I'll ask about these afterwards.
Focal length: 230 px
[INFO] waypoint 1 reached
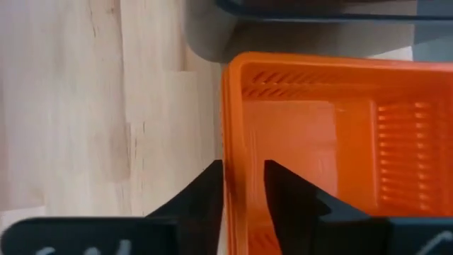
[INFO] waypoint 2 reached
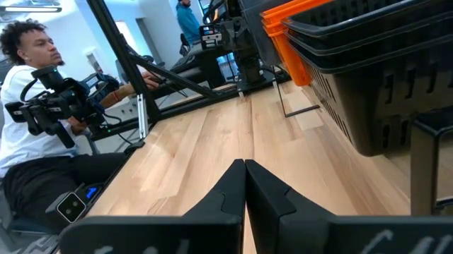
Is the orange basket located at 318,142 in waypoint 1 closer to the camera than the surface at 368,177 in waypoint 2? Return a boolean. true
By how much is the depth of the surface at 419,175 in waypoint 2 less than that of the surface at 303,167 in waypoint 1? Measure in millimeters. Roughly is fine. 101
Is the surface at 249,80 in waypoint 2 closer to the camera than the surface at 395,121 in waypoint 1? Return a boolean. false
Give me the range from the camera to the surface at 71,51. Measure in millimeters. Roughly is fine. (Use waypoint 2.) 4117
